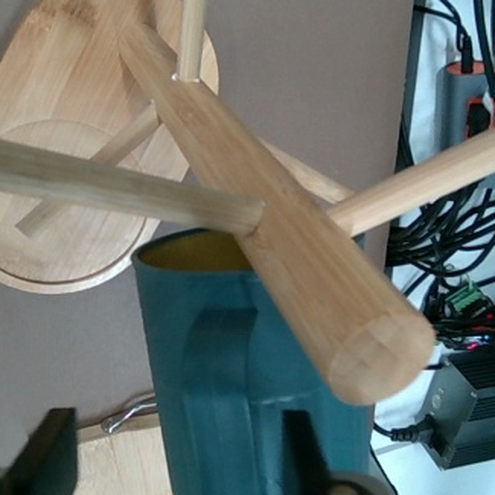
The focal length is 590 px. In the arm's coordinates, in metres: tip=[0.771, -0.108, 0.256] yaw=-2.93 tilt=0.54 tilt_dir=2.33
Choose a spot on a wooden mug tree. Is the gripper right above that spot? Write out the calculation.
Wooden mug tree: pixel (364, 337)
Spot straight below the gripper: (155, 391)
Error right in the image ≈ 0.033 m
Error up in the image ≈ 0.062 m
Image right, in the arm's axes = (cos(yaw), sin(yaw)) = (cos(-2.93), sin(-2.93)) = (-0.978, -0.210)
Image up, in the arm's axes = (-sin(yaw), cos(yaw)) = (0.210, -0.978)
Move = error right · image right + error up · image up = 0.033 · (-0.978, -0.210) + 0.062 · (0.210, -0.978) = (-0.019, -0.068) m
New position = tip + move = (0.771, -0.108) + (-0.019, -0.068) = (0.752, -0.176) m
Length of the move = √((-0.019)² + (-0.068)²) = 0.071 m
Lined up (within 0.02 m)? 0.071 ≥ 0.02, so no
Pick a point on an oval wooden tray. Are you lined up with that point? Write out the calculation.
Oval wooden tray: pixel (63, 93)
Spot straight below the gripper: (155, 391)
Error right in the image ≈ -0.004 m
Error up in the image ≈ 0.033 m
Image right, in the arm's axes = (cos(yaw), sin(yaw)) = (cos(-2.93), sin(-2.93)) = (-0.978, -0.210)
Image up, in the arm's axes = (-sin(yaw), cos(yaw)) = (0.210, -0.978)
Move = error right · image right + error up · image up = -0.004 · (-0.978, -0.210) + 0.033 · (0.210, -0.978) = (0.011, -0.031) m
New position = tip + move = (0.771, -0.108) + (0.011, -0.031) = (0.782, -0.139) m
Length of the move = √(0.011² + (-0.031)²) = 0.033 m
Lined up (within 0.02 m)? 0.033 ≥ 0.02, so no
